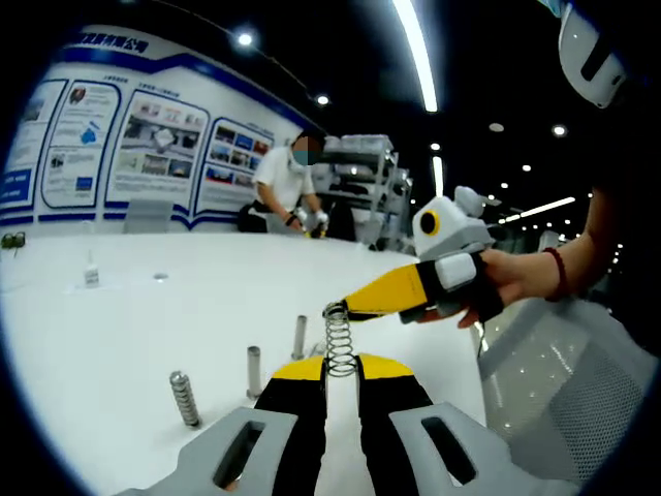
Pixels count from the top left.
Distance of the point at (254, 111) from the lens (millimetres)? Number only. 2151
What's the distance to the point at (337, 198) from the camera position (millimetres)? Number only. 2738
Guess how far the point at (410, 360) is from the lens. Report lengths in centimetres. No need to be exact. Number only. 28
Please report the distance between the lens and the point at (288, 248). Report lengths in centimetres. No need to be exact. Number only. 103
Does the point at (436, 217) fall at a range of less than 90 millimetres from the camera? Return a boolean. false
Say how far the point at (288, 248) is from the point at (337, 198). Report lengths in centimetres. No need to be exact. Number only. 185
